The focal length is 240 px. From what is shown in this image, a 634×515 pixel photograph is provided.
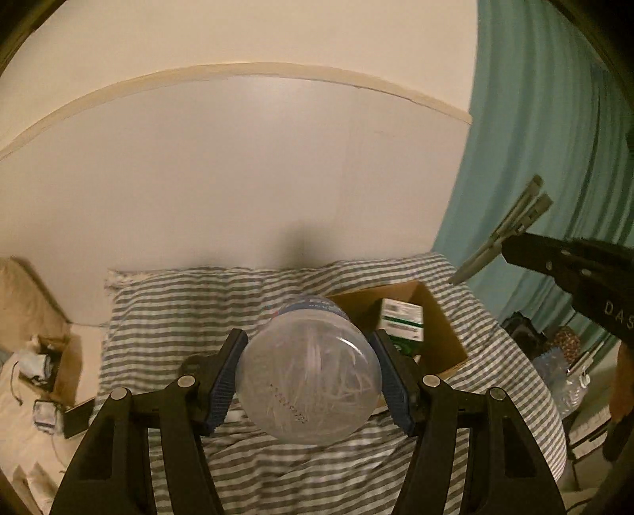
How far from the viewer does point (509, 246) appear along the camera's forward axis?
100 millimetres

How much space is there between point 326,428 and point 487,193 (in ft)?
2.973

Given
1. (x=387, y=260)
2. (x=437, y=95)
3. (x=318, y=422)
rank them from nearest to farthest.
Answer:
(x=318, y=422) → (x=437, y=95) → (x=387, y=260)

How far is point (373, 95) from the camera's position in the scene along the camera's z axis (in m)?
0.371

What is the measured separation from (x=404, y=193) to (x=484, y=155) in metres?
0.376

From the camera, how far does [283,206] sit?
48.2cm

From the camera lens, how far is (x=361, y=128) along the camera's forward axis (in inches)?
16.21

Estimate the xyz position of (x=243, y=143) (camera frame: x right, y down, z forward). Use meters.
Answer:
(-0.115, -0.226, 0.384)

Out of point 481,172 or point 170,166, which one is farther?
point 481,172

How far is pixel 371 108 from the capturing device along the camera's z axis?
1.274 feet

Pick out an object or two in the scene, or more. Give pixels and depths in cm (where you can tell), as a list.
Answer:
- green-and-white carton (400, 319): 37.6 cm
- teal curtain (535, 139)
- striped sheet (178, 313): 40.6 cm
- clear plastic jar (309, 380)
- box (440, 329): 37.5 cm

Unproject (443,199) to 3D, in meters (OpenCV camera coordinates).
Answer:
(0.363, -0.188, 0.564)

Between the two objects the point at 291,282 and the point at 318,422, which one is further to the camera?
the point at 291,282

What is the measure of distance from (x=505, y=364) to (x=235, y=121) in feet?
2.364

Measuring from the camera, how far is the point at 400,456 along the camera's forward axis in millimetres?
258

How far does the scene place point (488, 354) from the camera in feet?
1.300

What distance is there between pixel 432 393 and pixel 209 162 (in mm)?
457

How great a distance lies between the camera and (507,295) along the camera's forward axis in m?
1.056
